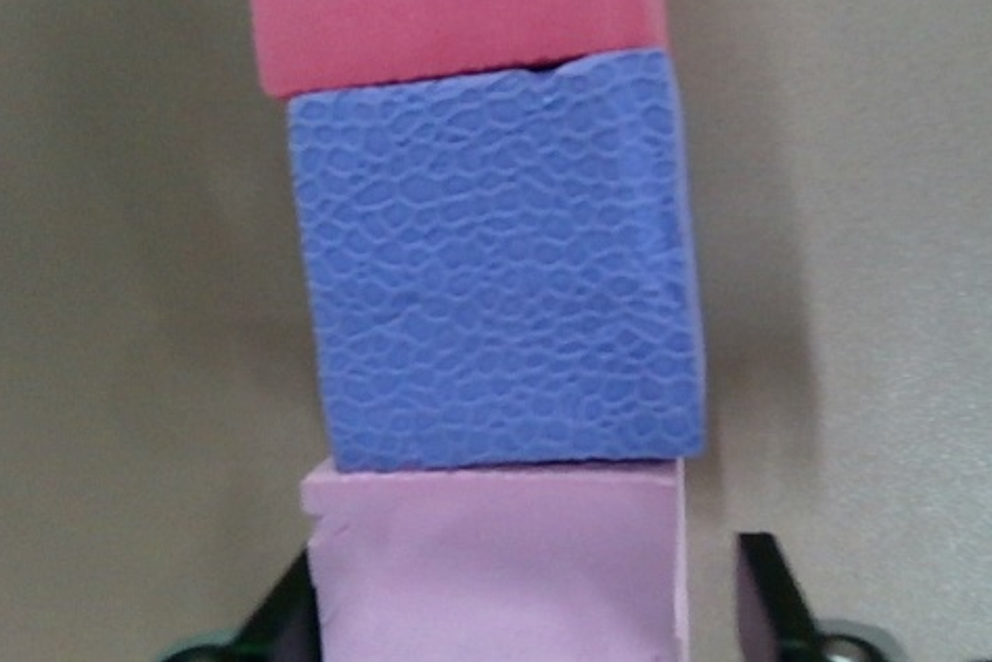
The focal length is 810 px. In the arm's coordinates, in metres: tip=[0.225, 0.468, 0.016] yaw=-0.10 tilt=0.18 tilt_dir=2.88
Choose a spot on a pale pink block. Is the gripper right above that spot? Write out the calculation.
Pale pink block: pixel (497, 604)
Where the gripper would land: (544, 558)
Offset right in the image ≈ 0.003 m
Offset up in the image ≈ 0.011 m (as if seen from straight overhead; perspective puts the point's pixel below the landing spot)
Image right, in the arm's axes = (cos(yaw), sin(yaw)) = (cos(-0.10), sin(-0.10)) = (0.995, -0.100)
Image up, in the arm's axes = (-sin(yaw), cos(yaw)) = (0.100, 0.995)
Move = offset right * image right + offset up * image up = 0.003 * (0.995, -0.100) + 0.011 * (0.100, 0.995) = (0.004, 0.011) m
Target = tip + move = (0.225, 0.468) + (0.004, 0.011) = (0.229, 0.479) m
Length of the move = sqrt(0.004^2 + 0.011^2) = 0.012 m
Lined up (within 0.02 m)? 0.012 < 0.02, so yes
